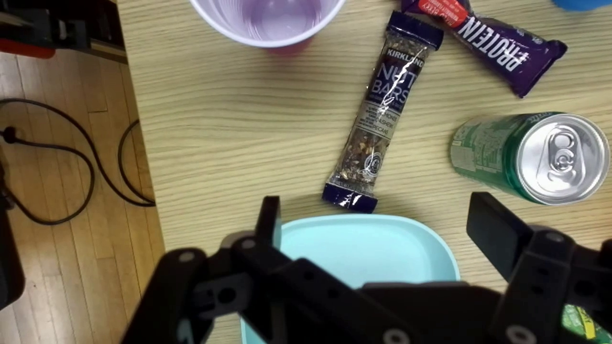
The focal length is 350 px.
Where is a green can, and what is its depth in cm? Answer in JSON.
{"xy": [561, 160], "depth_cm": 20.4}
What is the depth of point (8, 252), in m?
0.23
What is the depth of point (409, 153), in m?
0.31
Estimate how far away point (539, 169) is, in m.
0.21
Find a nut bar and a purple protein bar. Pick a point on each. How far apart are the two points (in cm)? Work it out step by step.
Nut bar: pixel (377, 104), depth ≈ 28.1 cm
Purple protein bar: pixel (497, 47), depth ≈ 27.7 cm
Offset across the image ≈ 10.4 cm
Depth offset = 28.1 - 27.7 = 0.4 cm
Distance = sqrt(offset across the image^2 + depth offset^2) = sqrt(10.4^2 + 0.4^2) = 10.4 cm
